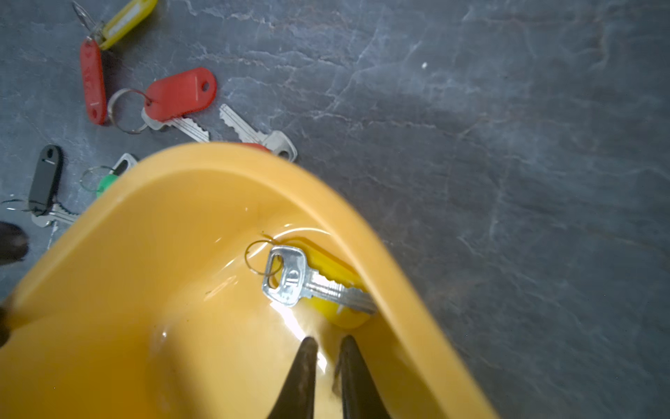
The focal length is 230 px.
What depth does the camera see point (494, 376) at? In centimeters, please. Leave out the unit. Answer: 8.9
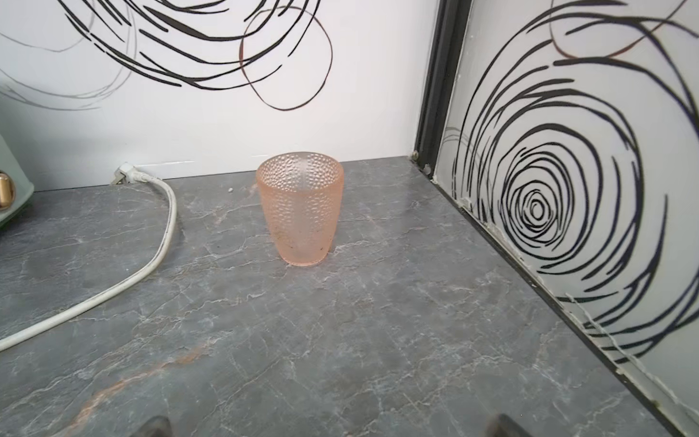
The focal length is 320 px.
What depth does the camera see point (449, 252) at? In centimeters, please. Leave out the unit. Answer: 32.6
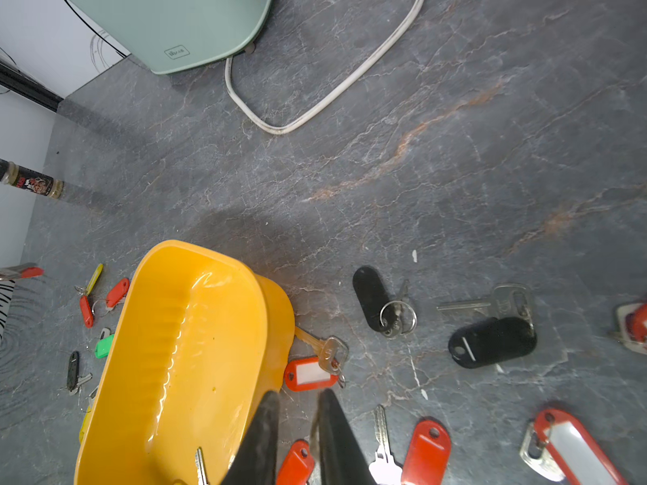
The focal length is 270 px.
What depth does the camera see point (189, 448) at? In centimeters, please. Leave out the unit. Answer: 25.7
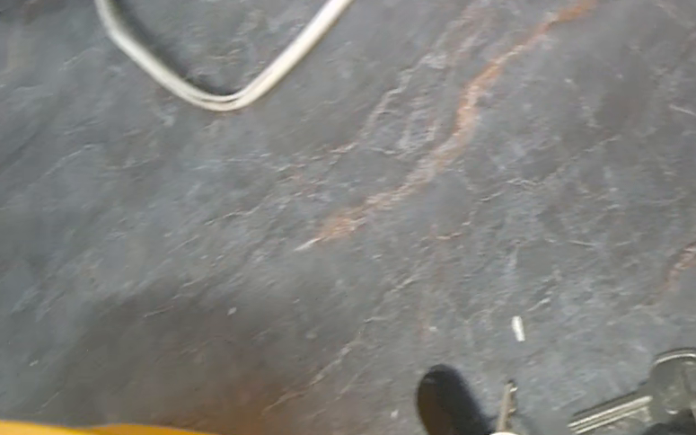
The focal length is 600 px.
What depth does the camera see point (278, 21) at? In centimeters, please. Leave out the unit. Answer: 32.5
